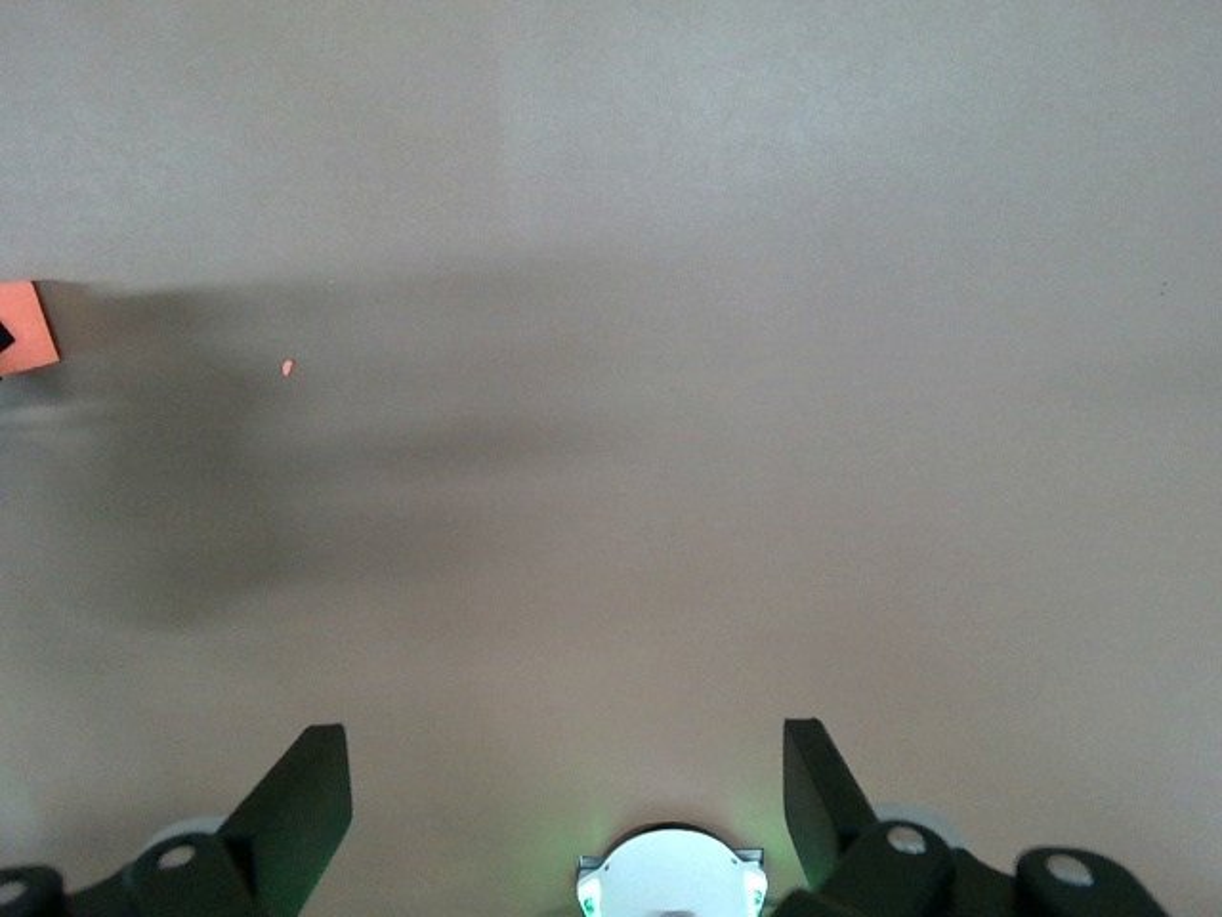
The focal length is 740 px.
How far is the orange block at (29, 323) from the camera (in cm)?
54.2
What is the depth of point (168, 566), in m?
0.62
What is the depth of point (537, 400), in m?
0.57
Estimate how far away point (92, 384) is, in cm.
56.4
